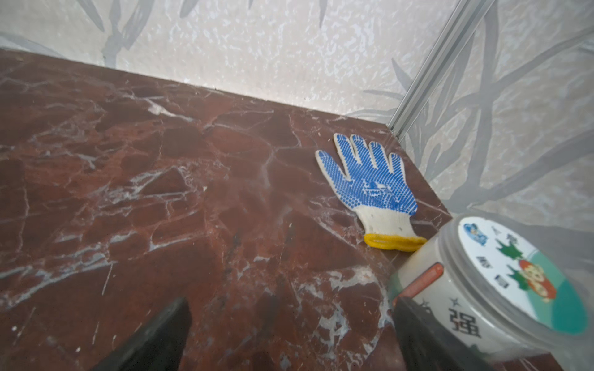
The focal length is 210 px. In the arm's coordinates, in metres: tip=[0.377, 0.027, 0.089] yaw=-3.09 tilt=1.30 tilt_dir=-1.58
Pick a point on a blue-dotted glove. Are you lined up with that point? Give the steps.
Blue-dotted glove: pixel (370, 179)
Spot straight below the gripper: (263, 351)
Error right in the image ≈ 0.141 m
Error up in the image ≈ 0.198 m
Image right, in the arm's axes = (cos(yaw), sin(yaw)) = (cos(-3.09), sin(-3.09)) = (-0.999, -0.052)
Image up, in the arm's axes = (-sin(yaw), cos(yaw)) = (0.052, -0.999)
Move = error right * image right + error up * image up = 0.141 * (-0.999, -0.052) + 0.198 * (0.052, -0.999) = (-0.131, -0.205) m
Target = tip + move = (0.377, 0.027) + (-0.131, -0.205) = (0.246, -0.178) m
Distance to move = sqrt((-0.131)^2 + (-0.205)^2) = 0.243 m
Lined up (within 0.02 m)? 0.243 >= 0.02, so no
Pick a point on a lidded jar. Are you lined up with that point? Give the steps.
Lidded jar: pixel (501, 282)
Spot straight below the gripper: (263, 351)
Error right in the image ≈ 0.131 m
Error up in the image ≈ 0.018 m
Image right, in the arm's axes = (cos(yaw), sin(yaw)) = (cos(-3.09), sin(-3.09)) = (-0.999, -0.052)
Image up, in the arm's axes = (-sin(yaw), cos(yaw)) = (0.052, -0.999)
Move = error right * image right + error up * image up = 0.131 * (-0.999, -0.052) + 0.018 * (0.052, -0.999) = (-0.130, -0.025) m
Target = tip + move = (0.377, 0.027) + (-0.130, -0.025) = (0.247, 0.002) m
Distance to move = sqrt((-0.130)^2 + (-0.025)^2) = 0.132 m
Lined up (within 0.02 m)? 0.132 >= 0.02, so no
